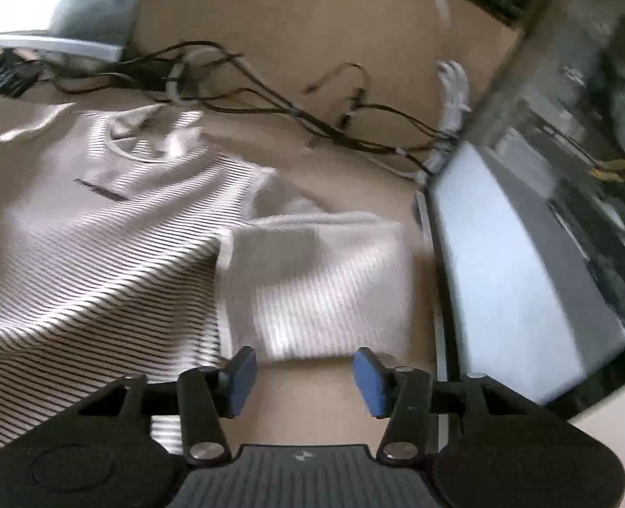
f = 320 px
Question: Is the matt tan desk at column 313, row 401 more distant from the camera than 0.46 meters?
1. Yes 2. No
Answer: 2.

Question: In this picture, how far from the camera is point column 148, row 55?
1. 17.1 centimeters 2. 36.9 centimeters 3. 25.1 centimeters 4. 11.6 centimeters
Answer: 2.

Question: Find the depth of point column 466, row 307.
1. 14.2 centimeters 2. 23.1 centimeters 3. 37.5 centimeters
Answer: 2.

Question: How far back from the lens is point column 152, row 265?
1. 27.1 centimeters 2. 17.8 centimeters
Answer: 2.

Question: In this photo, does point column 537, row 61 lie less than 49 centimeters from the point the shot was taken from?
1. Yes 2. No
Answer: 1.

